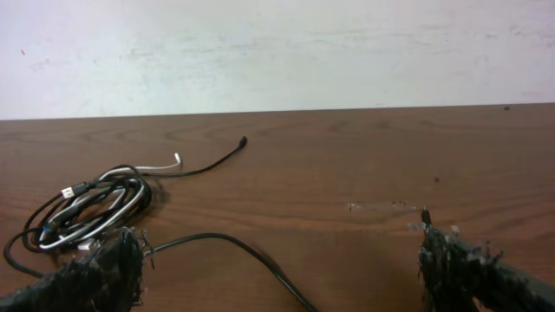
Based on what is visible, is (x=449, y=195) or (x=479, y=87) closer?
(x=449, y=195)

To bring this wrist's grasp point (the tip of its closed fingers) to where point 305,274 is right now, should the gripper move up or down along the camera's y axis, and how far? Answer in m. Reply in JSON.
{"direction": "down", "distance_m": 0.081}

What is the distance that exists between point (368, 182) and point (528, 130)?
0.306 m

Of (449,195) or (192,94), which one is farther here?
(192,94)

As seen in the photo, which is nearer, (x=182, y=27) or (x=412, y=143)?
(x=412, y=143)

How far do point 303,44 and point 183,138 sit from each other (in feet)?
0.946

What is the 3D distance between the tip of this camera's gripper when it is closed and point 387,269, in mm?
218

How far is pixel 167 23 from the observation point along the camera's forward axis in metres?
0.540

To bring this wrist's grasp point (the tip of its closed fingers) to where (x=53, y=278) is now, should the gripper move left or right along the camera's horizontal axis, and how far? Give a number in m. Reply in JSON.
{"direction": "left", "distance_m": 0.049}

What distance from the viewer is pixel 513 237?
0.287m

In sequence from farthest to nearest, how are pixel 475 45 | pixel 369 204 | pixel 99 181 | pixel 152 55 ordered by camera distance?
pixel 152 55, pixel 475 45, pixel 99 181, pixel 369 204

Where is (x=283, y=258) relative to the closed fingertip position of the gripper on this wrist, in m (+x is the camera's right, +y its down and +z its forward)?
(0.009, 0.072, 0.195)

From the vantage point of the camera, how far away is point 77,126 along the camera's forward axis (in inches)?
25.43

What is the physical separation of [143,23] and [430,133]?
571 mm

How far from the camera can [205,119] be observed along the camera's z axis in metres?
0.610

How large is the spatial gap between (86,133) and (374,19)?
0.626 m

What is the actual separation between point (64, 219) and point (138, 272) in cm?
32.9

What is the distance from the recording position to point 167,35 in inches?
21.71

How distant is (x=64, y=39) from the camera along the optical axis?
23.20 inches

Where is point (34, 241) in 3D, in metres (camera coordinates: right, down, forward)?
(-0.277, 0.100, 0.320)

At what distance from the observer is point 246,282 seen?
0.271m

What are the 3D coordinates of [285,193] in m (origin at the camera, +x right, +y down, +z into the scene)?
(0.014, 0.052, 0.378)

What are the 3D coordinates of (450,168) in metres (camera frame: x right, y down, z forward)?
(0.246, 0.019, 0.391)

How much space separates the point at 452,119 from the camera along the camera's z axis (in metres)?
0.509

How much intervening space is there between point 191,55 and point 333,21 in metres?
0.283

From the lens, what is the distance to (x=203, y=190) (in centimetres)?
40.0

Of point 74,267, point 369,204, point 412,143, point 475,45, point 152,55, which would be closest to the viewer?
point 74,267
